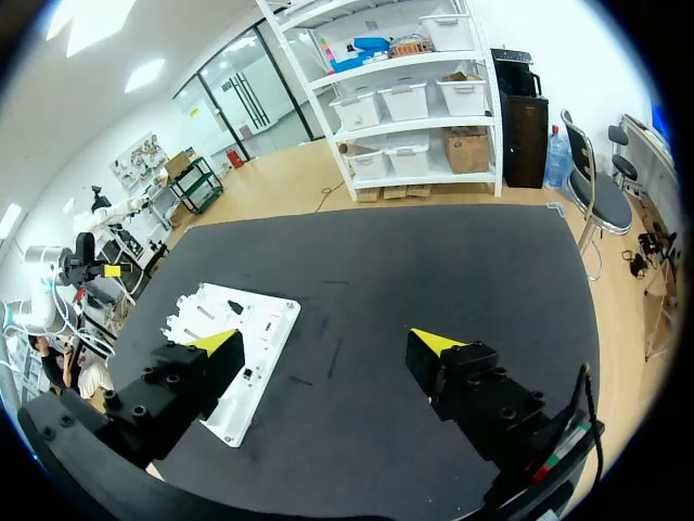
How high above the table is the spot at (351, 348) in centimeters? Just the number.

0.0

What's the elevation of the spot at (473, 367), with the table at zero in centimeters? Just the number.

19.1

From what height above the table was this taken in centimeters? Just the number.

27.8

